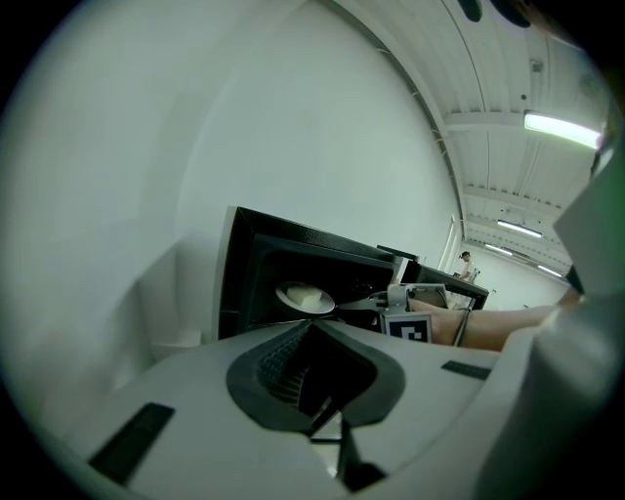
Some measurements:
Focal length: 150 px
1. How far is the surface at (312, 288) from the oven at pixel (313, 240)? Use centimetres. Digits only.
22.9
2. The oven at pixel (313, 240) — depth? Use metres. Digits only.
0.174
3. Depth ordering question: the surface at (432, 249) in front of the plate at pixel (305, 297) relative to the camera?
no
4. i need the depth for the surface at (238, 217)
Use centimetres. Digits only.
12.1
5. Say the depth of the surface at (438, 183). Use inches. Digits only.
59.0
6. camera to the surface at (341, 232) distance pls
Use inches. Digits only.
33.3
